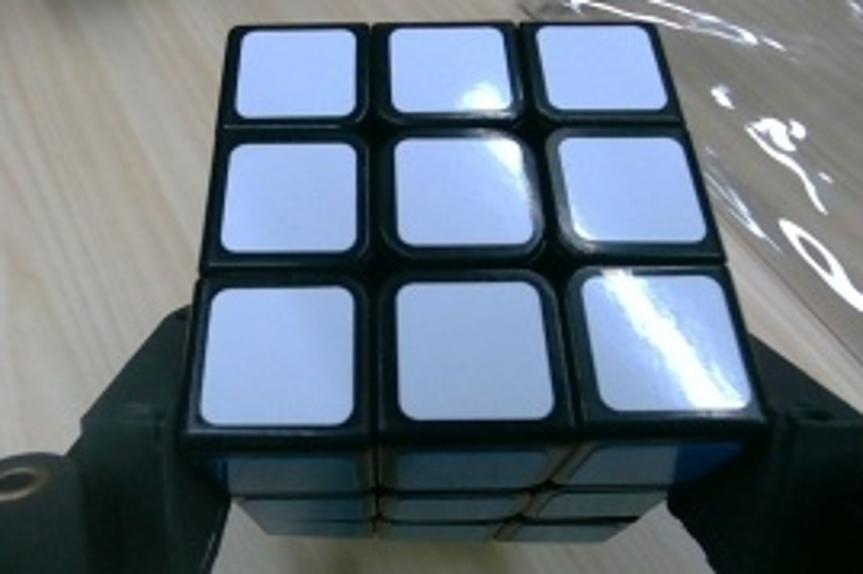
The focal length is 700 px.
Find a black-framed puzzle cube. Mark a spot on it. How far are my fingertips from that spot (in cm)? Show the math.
Where the fingertips would meet: at (435, 338), depth ≈ 11.2 cm
Black-framed puzzle cube: at (473, 370), depth ≈ 6.1 cm
Forward = object depth − fingertip depth = 6.1 − 11.2 = -5.1 cm
Right of the fingertips ≈ -0.1 cm
Down from the fingertips ≈ 0.0 cm
Straight-line distance = √(forward² + right² + down²) = √((-5.1)² + (-0.1)² + 0.0²) = 5.1 cm
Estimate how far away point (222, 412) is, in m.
0.060
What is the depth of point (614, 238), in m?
0.067
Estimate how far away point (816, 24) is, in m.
0.221
